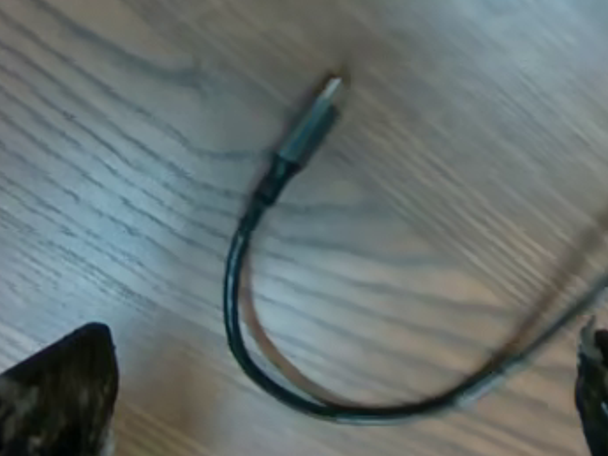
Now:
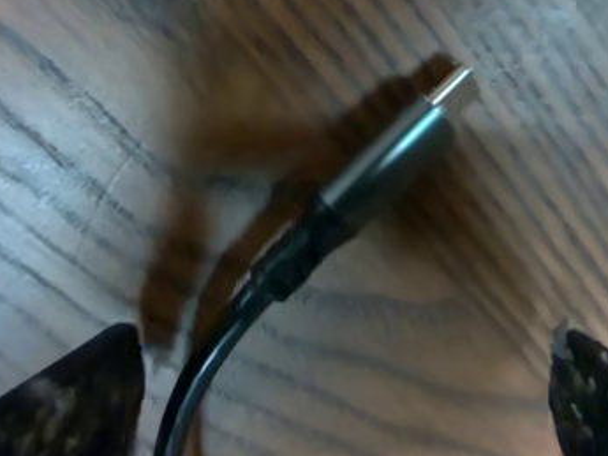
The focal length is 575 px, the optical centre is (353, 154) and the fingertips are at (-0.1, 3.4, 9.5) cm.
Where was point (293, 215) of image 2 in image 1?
[273, 166]
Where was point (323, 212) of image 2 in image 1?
[284, 160]
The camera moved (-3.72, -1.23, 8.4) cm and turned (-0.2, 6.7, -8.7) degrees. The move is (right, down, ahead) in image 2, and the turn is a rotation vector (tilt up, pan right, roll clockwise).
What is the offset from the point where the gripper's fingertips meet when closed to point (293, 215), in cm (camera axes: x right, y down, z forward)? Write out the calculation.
Same point in image 1: (273, 166)
Lens distortion: small
Without the rotation = (273, 166) rotated by (0.2, -6.7, 8.7) degrees = (202, 147)
Disparity in x = 202 - 293 = -91 px
Pixels from centre = 202 - 353 = -151 px
Depth = (focal length * move right - pixels from centre * move ahead) / disparity = (575 * (-3.72) - (-151) * 8.4) / (-91) = (-2139 - (-1268.4)) / (-91) = -870.6 / (-91) = 9.6 cm
Right of the camera = (x - centre x) * depth / focal length = (293 - 353) * 9.6 / 575 = -1.0 cm
Down from the camera = (y - centre y) * depth / focal length = (215 - 154) * 9.6 / 575 = 1.0 cm
Offset = (right, down, depth) - fingertips = (-1.0, 1.0, 9.6) - (-0.1, 3.4, 9.5) = (-0.9, -2.4, 0.1) cm
Between the fingers? no
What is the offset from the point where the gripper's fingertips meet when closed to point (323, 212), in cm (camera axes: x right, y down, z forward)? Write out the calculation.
Same point in image 1: (284, 160)
Lens distortion: small
Without the rotation = (284, 160) rotated by (0.2, -6.7, 8.7) degrees = (215, 142)
Disparity in x = 215 - 323 = -108 px
Pixels from centre = 215 - 353 = -138 px
Depth = (focal length * move right - pixels from centre * move ahead) / disparity = (575 * (-3.72) - (-138) * 8.4) / (-108) = (-2139 - (-1159.2)) / (-108) = -979.8 / (-108) = 9.1 cm
Right of the camera = (x - centre x) * depth / focal length = (323 - 353) * 9.1 / 575 = -0.5 cm
Down from the camera = (y - centre y) * depth / focal length = (212 - 154) * 9.1 / 575 = 0.9 cm
Offset = (right, down, depth) - fingertips = (-0.5, 0.9, 9.1) - (-0.1, 3.4, 9.5) = (-0.4, -2.5, -0.4) cm
Between the fingers? no
